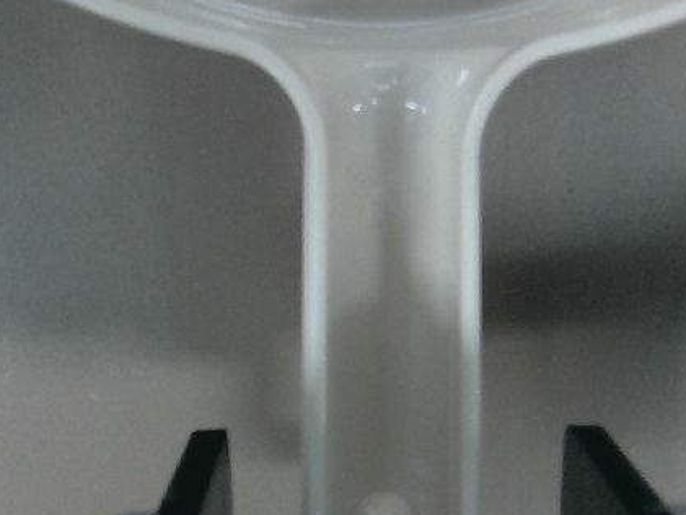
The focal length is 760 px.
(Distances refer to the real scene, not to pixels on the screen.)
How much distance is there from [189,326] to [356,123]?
0.082 m

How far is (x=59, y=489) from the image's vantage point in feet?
0.710

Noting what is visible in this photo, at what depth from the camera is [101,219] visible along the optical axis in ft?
0.663

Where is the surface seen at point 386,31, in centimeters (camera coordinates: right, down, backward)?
(1.0, -5.3, -18.3)

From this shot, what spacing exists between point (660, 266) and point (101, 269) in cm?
15.1

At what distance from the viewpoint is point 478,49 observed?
16.5cm

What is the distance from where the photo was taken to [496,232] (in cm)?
20.4

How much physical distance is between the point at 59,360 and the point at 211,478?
0.101 metres

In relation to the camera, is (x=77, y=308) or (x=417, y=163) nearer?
(x=417, y=163)

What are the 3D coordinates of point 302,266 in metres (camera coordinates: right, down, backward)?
(-0.011, 0.002, -0.205)

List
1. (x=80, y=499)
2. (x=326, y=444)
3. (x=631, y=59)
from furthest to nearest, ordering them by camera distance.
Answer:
(x=80, y=499) > (x=631, y=59) > (x=326, y=444)

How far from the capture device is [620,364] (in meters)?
0.212

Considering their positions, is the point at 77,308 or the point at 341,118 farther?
the point at 77,308

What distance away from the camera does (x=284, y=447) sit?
21.5 centimetres

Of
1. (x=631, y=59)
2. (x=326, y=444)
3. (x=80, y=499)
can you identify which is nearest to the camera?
(x=326, y=444)

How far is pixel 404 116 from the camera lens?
15.7 centimetres

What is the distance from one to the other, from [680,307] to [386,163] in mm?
104

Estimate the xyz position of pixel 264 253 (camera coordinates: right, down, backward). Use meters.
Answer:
(-0.021, -0.001, -0.204)

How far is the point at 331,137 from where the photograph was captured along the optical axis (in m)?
0.155

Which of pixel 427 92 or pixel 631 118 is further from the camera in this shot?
pixel 631 118

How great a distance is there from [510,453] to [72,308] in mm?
129

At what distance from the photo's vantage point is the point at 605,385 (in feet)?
0.697
